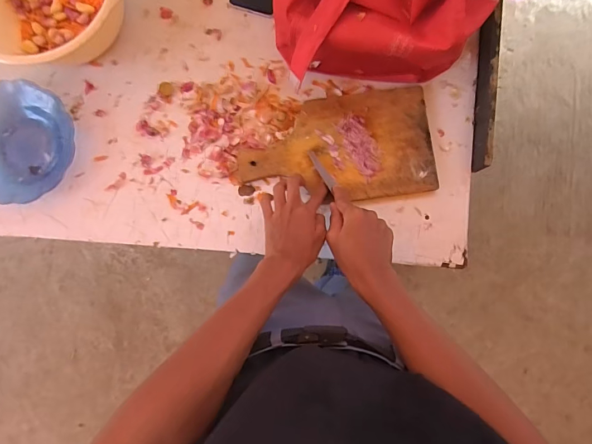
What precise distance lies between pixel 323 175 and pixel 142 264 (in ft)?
3.410

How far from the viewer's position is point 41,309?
1.411m

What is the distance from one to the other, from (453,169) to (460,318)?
88.6 centimetres

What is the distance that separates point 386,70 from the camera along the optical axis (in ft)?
1.855

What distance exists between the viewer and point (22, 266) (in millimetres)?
1413

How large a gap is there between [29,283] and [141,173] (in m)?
1.135

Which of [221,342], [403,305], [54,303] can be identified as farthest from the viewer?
[54,303]

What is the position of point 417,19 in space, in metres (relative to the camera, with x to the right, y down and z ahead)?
(0.150, -0.249, 0.451)

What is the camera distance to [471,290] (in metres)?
1.280

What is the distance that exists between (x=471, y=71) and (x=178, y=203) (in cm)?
50.6

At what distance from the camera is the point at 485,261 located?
129.6 cm

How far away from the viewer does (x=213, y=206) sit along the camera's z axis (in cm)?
59.3

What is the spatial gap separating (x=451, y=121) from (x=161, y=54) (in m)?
0.473

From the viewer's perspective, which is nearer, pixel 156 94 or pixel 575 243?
pixel 156 94

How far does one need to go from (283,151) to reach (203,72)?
186 mm

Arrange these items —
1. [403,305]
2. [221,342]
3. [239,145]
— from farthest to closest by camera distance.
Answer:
1. [239,145]
2. [403,305]
3. [221,342]

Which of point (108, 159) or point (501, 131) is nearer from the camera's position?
point (108, 159)

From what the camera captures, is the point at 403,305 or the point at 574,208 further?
the point at 574,208

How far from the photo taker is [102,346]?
1.401 m

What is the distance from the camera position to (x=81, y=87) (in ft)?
2.021

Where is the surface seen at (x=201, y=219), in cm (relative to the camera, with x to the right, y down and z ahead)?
(-14.6, -0.4, 59.5)

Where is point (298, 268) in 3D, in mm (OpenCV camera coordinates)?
(4, 56, 457)

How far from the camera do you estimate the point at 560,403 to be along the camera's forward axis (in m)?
1.303
